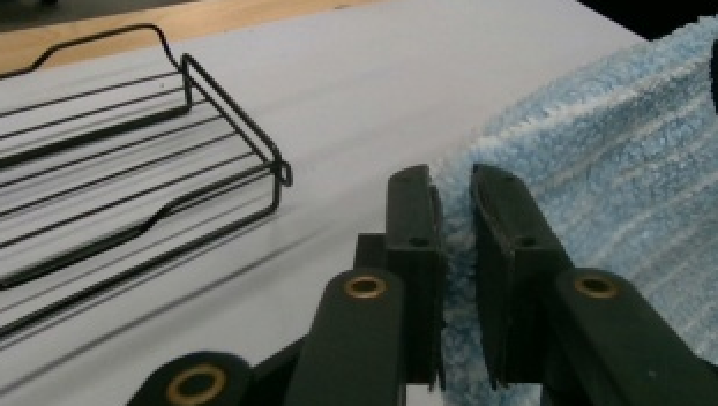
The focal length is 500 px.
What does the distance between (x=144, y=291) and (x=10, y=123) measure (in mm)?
156

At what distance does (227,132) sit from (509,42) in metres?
0.290

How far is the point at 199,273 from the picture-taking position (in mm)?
258

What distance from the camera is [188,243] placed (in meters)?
0.269

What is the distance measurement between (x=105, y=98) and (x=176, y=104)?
0.149 feet

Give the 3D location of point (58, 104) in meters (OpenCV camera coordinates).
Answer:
(-0.191, -0.063, 0.333)

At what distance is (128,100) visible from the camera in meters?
0.343

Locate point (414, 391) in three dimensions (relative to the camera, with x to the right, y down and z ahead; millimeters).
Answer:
(25, 84, 227)

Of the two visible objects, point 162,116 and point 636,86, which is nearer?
point 636,86

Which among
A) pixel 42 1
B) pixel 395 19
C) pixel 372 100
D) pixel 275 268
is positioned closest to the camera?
pixel 275 268

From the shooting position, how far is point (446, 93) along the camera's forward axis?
1.296 feet

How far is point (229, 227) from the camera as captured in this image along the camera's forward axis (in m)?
0.277

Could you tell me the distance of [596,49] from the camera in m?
0.483

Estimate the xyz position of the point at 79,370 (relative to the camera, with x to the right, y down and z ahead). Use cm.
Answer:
(-11.5, 6.9, 22.0)

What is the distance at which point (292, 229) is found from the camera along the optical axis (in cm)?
28.3

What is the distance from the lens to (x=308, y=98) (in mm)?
369

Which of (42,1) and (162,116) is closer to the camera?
(162,116)

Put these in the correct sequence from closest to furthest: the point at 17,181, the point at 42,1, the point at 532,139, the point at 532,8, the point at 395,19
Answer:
the point at 532,139 < the point at 17,181 < the point at 395,19 < the point at 532,8 < the point at 42,1

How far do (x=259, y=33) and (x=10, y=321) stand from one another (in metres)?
0.282

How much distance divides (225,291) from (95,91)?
0.188 m

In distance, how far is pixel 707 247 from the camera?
154mm

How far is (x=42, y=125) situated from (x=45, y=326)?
5.66 inches

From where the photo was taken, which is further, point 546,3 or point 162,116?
point 546,3
